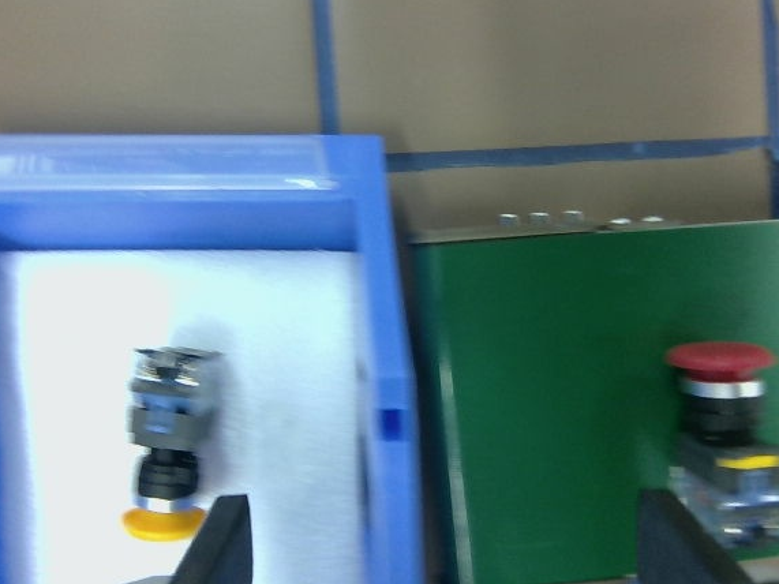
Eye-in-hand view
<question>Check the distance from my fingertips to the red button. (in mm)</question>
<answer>about 159mm</answer>
